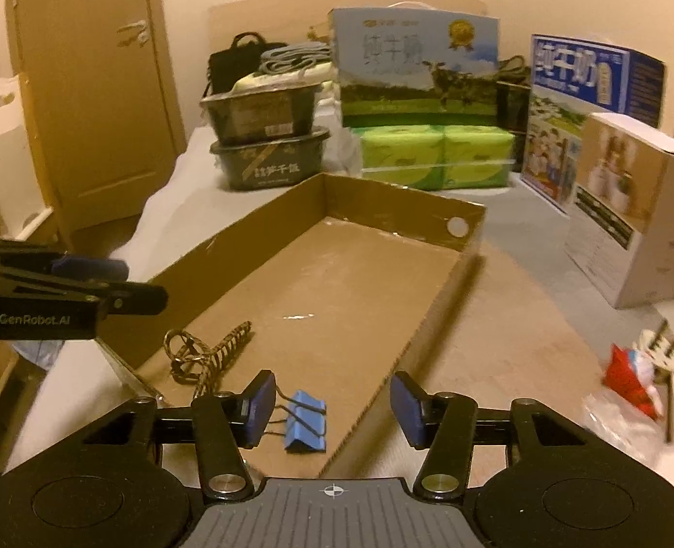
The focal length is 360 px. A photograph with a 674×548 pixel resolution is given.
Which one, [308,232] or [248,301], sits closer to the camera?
[248,301]

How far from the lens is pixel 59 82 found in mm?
1208

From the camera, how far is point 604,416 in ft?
0.437

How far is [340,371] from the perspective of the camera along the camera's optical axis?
276mm

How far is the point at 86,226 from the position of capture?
5.620 ft

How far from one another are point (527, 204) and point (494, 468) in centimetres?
44.2

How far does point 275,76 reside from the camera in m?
1.058

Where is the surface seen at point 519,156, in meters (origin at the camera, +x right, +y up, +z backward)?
(0.339, 0.223, -0.590)

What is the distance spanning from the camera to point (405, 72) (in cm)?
49.7

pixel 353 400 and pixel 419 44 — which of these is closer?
pixel 353 400

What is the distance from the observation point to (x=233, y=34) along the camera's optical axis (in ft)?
4.250

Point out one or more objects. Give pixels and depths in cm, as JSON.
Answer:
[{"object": "blue binder clip", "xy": [306, 422], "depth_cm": 22.9}, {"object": "door", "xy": [91, 92], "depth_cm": 131.6}, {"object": "shallow cardboard tray", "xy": [350, 312], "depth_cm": 33.2}]

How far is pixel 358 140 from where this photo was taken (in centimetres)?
50.2

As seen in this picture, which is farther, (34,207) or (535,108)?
(34,207)

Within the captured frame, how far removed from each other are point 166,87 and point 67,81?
1.821ft

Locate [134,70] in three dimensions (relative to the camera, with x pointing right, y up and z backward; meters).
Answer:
(-0.954, 0.980, -1.329)

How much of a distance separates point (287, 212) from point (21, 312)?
1.102ft

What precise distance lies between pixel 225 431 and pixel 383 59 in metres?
0.554
